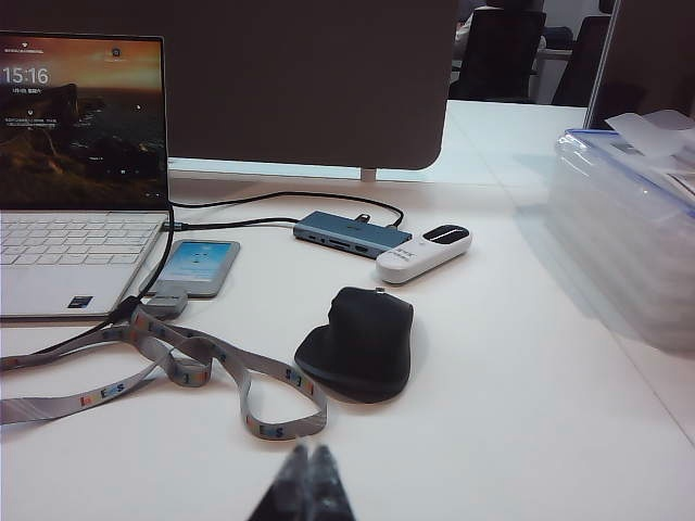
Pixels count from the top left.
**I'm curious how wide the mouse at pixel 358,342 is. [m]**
0.066 m

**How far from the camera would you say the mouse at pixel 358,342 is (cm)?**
33.3 cm

